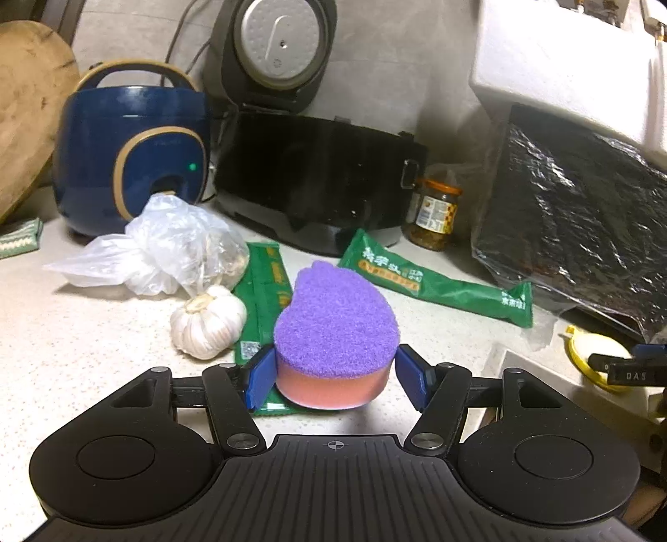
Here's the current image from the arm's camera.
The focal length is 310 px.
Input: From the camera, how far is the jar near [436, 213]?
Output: Approximately 19.3 inches
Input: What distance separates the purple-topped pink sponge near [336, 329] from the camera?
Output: Approximately 5.5 inches
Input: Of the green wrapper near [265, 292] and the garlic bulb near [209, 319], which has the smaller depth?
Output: The garlic bulb
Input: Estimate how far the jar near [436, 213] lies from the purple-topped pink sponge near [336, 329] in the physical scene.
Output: Approximately 16.1 inches
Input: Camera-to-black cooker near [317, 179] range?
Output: Approximately 13.8 inches
